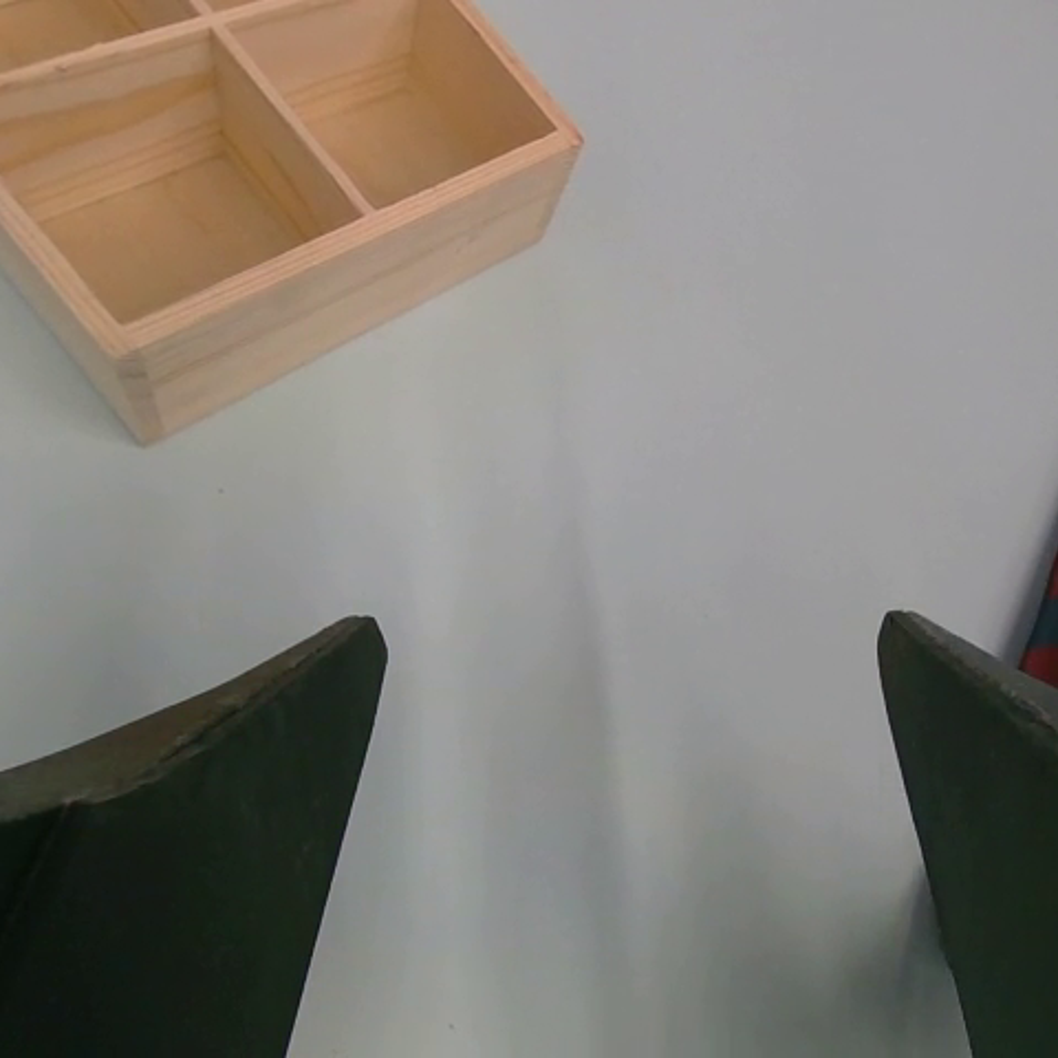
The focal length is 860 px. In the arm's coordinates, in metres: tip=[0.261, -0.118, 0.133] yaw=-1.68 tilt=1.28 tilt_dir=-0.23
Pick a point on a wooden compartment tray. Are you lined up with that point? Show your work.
Wooden compartment tray: pixel (217, 188)
Where the gripper would land if lowered vertically: (486, 732)
Gap right in the image: about -0.100 m
Gap up in the image: about 0.169 m
Image right, in the arm's axes = (cos(yaw), sin(yaw)) = (cos(-1.68), sin(-1.68)) = (-0.109, -0.994)
Image up, in the arm's axes = (-sin(yaw), cos(yaw)) = (0.994, -0.109)
Move = gap right * image right + gap up * image up = -0.100 * (-0.109, -0.994) + 0.169 * (0.994, -0.109) = (0.179, 0.081) m
New position = tip + move = (0.261, -0.118) + (0.179, 0.081) = (0.440, -0.037) m
Length of the move = sqrt(0.179^2 + 0.081^2) = 0.196 m
Lined up (within 0.02 m)? 0.196 >= 0.02, so no
